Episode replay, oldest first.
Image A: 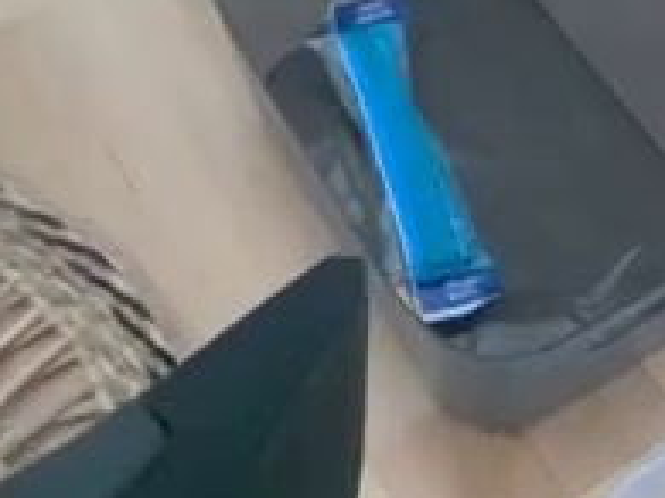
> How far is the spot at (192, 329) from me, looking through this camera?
Roughly 0.391 metres.
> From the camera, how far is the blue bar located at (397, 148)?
I'd say 0.391 metres.
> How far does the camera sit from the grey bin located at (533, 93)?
Around 0.423 metres.
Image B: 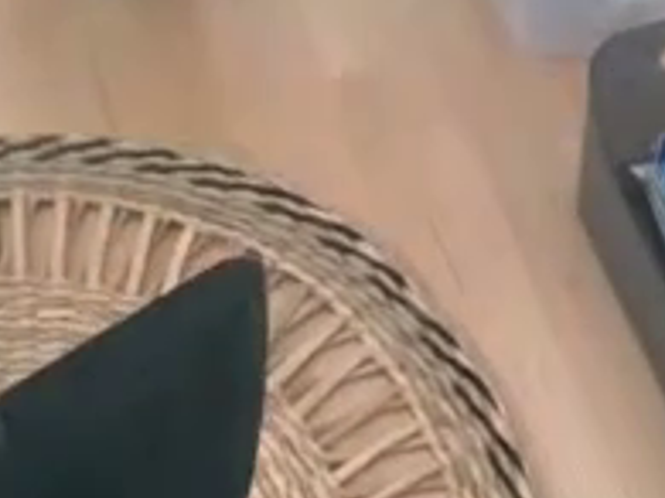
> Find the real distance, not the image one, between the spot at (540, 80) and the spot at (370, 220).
roughly 0.102 metres
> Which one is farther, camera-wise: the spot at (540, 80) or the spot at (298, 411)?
The spot at (540, 80) is deeper.
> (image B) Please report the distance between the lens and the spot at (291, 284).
The spot at (291, 284) sits about 0.429 metres away.
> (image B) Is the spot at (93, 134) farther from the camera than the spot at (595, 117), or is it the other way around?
The spot at (93, 134) is farther.
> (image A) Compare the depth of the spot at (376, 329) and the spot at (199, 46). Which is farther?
The spot at (199, 46), I'd say.
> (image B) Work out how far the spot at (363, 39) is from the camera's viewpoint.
0.484 metres or so.
